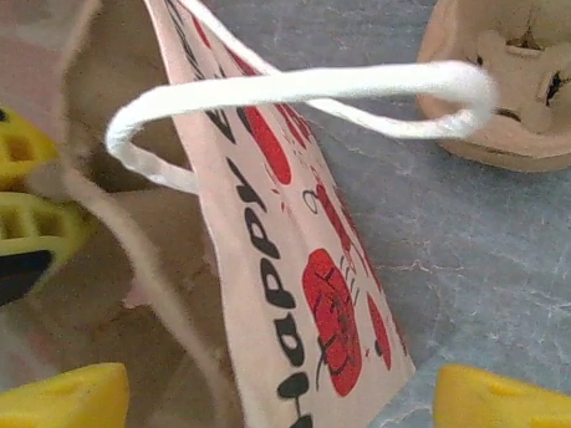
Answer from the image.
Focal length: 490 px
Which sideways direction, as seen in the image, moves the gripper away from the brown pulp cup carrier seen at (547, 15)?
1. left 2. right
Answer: 1
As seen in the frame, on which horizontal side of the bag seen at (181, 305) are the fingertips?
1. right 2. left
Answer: 1
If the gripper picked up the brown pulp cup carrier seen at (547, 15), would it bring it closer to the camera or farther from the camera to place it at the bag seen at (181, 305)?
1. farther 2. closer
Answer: 2
